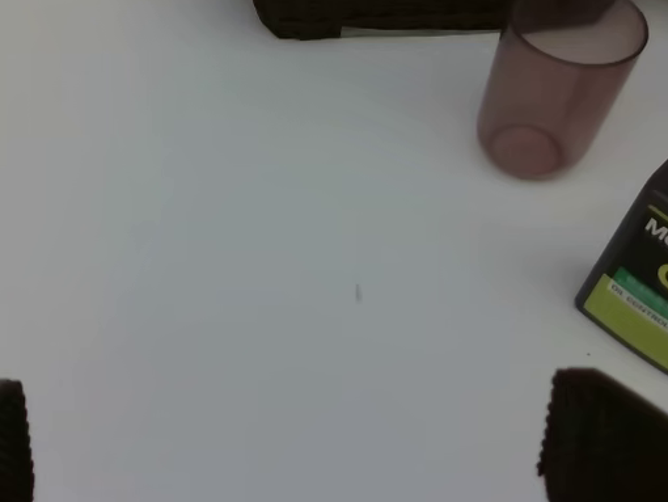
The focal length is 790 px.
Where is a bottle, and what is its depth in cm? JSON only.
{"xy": [629, 291], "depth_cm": 38.1}
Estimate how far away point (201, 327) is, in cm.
41.6
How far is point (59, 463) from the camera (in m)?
0.369
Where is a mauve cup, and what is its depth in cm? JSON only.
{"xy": [574, 39], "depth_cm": 43.9}
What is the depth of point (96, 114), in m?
0.519
